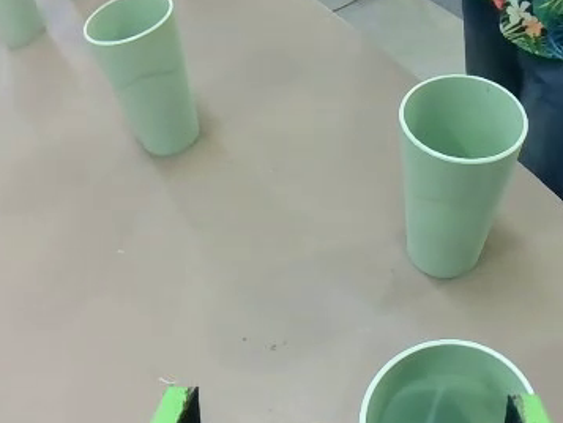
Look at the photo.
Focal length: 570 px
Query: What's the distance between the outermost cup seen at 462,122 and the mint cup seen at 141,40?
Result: That's roughly 0.289 m.
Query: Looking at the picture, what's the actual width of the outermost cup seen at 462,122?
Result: Best guess: 0.075 m.
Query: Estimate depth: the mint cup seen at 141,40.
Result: I'd say 0.475 m.
